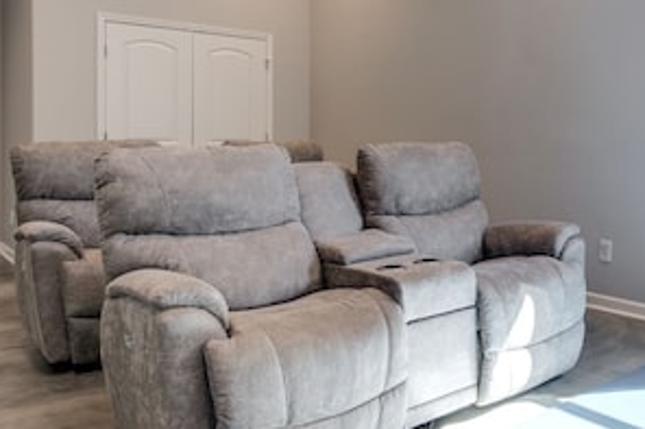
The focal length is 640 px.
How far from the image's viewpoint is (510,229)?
3058mm

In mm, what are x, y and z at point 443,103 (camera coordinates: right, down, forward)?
(922, -841, 4736)

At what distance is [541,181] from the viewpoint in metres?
4.00

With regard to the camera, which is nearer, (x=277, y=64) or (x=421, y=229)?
(x=421, y=229)

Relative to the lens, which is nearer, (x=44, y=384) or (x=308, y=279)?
(x=308, y=279)

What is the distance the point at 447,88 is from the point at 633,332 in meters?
2.25

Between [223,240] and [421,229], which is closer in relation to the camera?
[223,240]

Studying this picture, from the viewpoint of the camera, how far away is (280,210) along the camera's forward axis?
2703mm

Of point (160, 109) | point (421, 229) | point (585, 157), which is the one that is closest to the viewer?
point (421, 229)

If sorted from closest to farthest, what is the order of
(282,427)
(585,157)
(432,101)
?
(282,427) → (585,157) → (432,101)

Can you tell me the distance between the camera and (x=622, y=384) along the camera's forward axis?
8.52ft

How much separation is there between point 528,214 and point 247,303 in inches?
91.9

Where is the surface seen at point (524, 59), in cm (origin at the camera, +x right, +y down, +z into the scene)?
(134, -103, 404)

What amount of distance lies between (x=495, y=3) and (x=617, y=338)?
93.3 inches

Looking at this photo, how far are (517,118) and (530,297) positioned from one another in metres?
1.93

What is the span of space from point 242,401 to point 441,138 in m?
3.32

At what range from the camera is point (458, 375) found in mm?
2402

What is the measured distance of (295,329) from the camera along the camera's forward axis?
6.63 feet

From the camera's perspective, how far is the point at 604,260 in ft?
12.0

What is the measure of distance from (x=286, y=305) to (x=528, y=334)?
96 cm

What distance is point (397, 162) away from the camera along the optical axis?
312 centimetres

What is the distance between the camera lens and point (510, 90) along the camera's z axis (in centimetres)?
416

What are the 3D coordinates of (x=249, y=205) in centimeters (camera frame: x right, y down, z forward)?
(-26, -4, 262)
